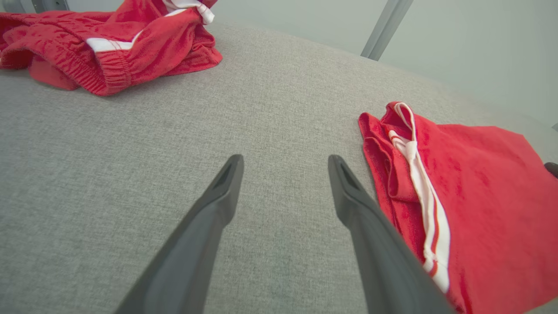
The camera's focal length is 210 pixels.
Between the spot at (267, 236) and the spot at (142, 41), the one closer to the camera is the spot at (267, 236).
A straight line from the spot at (142, 41) to the spot at (267, 236) would be 18 centimeters long.
In this image, the depth of the spot at (283, 195) is roughly 16 centimeters.
By my estimate, the spot at (354, 168) is 19 centimeters from the camera.
By my estimate, the spot at (258, 144) is 18 centimeters from the camera.
The spot at (65, 49) lies at a distance from the spot at (102, 134) of about 8 centimeters.
From the viewpoint of this photo, the spot at (102, 134) is 15 centimeters away.
